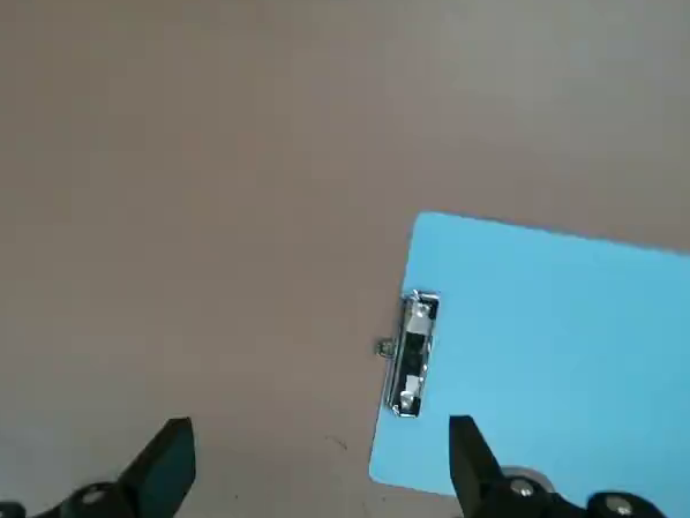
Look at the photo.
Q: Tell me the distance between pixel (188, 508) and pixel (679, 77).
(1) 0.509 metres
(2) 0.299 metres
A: 1
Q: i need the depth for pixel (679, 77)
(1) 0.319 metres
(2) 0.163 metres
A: 1
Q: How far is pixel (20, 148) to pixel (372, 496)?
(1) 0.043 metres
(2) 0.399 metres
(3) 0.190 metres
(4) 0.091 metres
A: 2
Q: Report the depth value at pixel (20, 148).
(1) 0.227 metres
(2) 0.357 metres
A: 2
